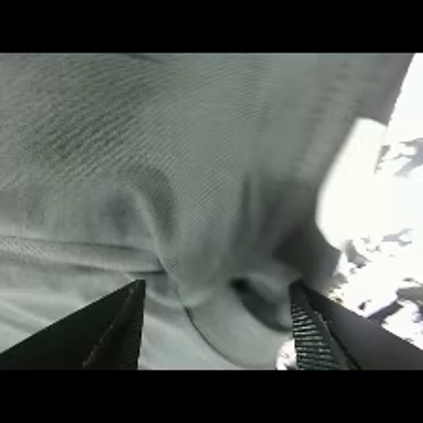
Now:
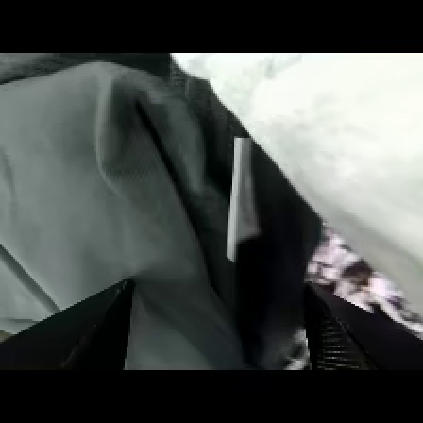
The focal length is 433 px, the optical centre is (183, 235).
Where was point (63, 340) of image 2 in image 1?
on the gripper
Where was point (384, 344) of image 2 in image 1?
on the gripper
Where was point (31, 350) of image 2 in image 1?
on the gripper
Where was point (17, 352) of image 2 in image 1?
on the gripper
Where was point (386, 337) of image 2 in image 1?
on the gripper
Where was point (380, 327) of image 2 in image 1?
on the gripper
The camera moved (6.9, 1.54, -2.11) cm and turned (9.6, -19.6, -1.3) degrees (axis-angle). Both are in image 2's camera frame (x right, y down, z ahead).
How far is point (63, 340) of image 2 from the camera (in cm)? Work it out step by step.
Match in image 1: it moves with the camera, so can't triangulate
Depth ~ 12.1 cm
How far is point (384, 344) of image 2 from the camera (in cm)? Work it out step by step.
Match in image 1: it moves with the camera, so can't triangulate
Depth ~ 12.0 cm
